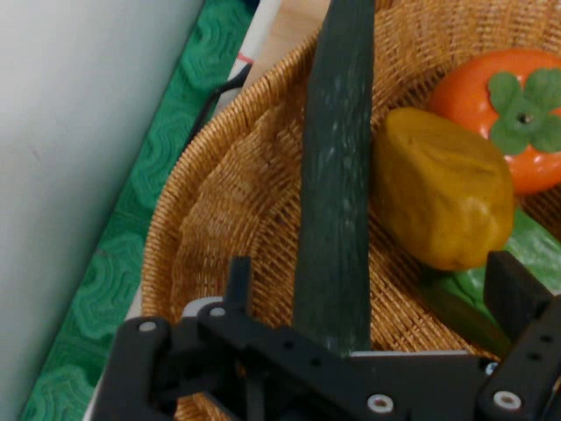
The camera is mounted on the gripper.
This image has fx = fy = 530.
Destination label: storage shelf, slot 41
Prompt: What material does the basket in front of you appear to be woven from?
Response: Wicker

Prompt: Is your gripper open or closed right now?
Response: Open

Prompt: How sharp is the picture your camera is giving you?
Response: The picture is a little soft, but the main objects are still easy to make out.

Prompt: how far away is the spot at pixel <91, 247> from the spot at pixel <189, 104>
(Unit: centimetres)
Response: About 20.0 cm

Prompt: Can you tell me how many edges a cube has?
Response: Twelve edges

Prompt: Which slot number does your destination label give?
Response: The label gives slot 41.

